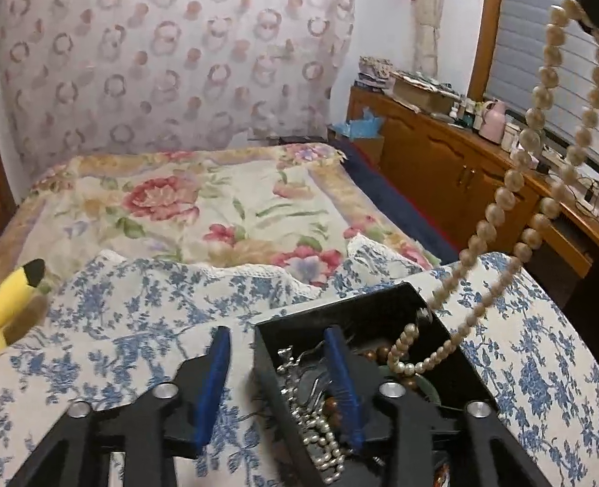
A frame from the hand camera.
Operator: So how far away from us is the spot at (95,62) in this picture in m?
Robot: 1.19
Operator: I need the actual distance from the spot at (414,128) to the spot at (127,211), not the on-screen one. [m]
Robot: 1.52
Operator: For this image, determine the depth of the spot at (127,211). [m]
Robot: 0.80
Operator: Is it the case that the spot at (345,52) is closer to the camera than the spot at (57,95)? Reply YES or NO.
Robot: NO
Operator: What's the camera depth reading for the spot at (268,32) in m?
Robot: 1.52
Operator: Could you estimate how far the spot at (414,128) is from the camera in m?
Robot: 1.55
